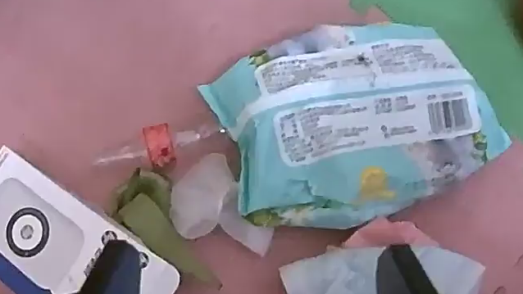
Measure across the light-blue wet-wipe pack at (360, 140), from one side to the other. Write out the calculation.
Real span ~ 13.7 cm
Opposite edges: (315, 28), (389, 213)
Apparent span = sqrt((389 - 315)**2 + (213 - 28)**2) = 199 px
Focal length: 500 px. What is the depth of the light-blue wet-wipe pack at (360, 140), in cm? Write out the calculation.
Distance from the camera = focal length * real span / apparent span = 500 * 13.7 / 199 = 34.4 cm
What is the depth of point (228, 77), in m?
0.346
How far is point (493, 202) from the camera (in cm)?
36.0
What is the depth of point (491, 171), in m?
0.371
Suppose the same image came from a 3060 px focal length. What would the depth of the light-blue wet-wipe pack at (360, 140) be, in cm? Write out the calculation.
Distance from the camera = focal length * real span / apparent span = 3060 * 13.7 / 199 = 210.7 cm
